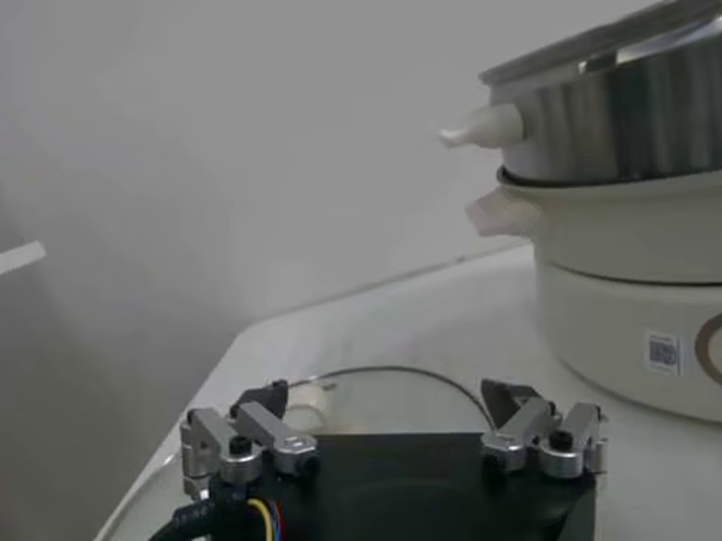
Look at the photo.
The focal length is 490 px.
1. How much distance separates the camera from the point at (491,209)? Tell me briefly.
Roughly 33 cm.
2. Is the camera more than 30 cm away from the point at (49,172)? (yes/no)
yes
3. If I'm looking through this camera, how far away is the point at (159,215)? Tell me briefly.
67 cm from the camera.
